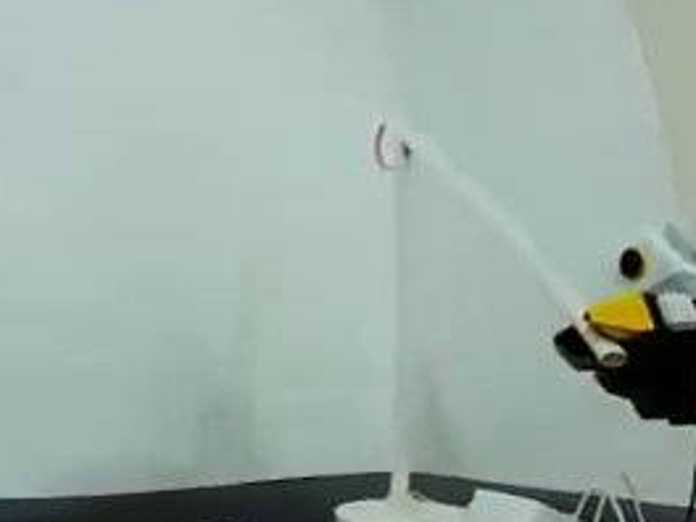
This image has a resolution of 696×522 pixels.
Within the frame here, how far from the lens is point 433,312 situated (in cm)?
97.9

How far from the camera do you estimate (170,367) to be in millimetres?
641

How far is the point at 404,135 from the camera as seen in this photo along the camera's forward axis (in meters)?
0.610

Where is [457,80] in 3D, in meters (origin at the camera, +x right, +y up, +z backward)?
(0.218, 0.346, -1.015)

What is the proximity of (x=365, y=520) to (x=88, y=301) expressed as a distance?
14.91 inches

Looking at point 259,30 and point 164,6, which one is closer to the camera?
point 164,6

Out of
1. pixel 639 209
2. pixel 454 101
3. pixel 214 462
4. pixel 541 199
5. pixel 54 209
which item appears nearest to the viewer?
pixel 54 209

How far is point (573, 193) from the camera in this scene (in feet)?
2.770

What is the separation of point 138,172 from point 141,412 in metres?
0.295

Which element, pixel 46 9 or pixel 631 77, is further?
pixel 631 77

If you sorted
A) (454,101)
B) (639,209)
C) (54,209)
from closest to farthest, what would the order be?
1. (54,209)
2. (639,209)
3. (454,101)

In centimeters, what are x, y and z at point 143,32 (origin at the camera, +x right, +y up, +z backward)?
(-25.4, 32.8, -69.4)

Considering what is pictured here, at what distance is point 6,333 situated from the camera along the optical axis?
495 mm

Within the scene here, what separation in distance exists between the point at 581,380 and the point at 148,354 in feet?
2.022

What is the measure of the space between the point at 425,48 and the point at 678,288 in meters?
0.842

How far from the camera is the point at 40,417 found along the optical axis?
1.657 feet

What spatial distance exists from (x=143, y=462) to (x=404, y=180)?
43.7 centimetres

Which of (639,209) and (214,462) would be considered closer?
(214,462)

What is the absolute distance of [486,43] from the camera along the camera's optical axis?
98.4 centimetres

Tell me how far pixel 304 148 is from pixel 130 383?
47.0 centimetres

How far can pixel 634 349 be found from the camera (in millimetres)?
304

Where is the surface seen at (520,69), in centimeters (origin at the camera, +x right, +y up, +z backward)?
(31.8, 35.0, -93.2)

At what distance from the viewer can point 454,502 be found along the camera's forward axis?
0.658m
